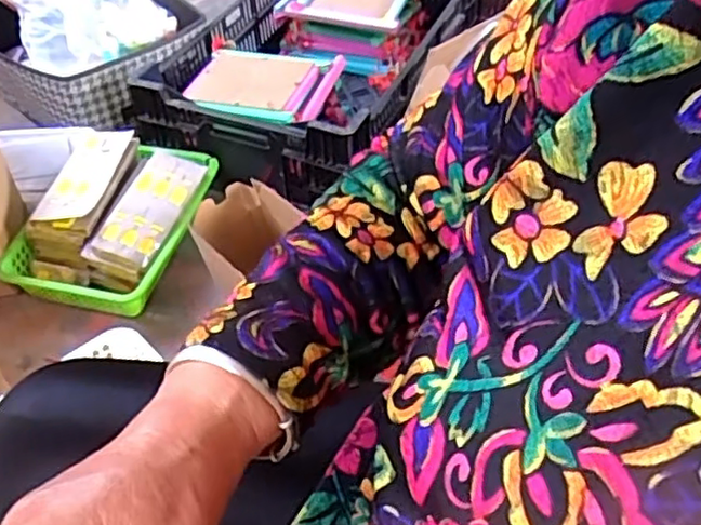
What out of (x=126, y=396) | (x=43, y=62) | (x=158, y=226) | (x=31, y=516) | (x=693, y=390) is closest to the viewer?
(x=693, y=390)

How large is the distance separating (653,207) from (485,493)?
0.10 metres

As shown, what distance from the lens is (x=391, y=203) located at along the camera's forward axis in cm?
36.7

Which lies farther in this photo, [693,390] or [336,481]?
[336,481]

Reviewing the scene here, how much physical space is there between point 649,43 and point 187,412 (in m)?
0.20

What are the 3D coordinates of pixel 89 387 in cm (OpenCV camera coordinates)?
(-17.0, 8.1, 45.8)

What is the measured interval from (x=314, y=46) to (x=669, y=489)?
53.70 inches

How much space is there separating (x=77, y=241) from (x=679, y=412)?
973 millimetres

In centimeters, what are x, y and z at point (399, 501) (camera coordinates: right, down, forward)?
(1.8, 9.2, 27.8)

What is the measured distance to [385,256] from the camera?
35.2 cm

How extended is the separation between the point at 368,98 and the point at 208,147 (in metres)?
0.37

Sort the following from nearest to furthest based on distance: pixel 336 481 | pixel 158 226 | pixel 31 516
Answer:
pixel 31 516
pixel 336 481
pixel 158 226

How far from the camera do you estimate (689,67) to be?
0.20 m

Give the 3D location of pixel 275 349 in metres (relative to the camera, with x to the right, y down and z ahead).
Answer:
(-0.031, 0.036, 0.296)

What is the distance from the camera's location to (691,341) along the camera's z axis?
0.18 m

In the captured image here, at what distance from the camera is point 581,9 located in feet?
0.73

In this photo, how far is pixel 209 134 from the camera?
3.766 feet

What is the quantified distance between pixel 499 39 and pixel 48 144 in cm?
113.3

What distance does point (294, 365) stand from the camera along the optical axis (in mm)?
297

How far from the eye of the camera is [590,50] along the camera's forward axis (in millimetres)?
226

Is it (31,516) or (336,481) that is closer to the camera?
(31,516)

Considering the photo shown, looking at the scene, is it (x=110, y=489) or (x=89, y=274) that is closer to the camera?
(x=110, y=489)

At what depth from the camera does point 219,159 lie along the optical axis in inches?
46.23
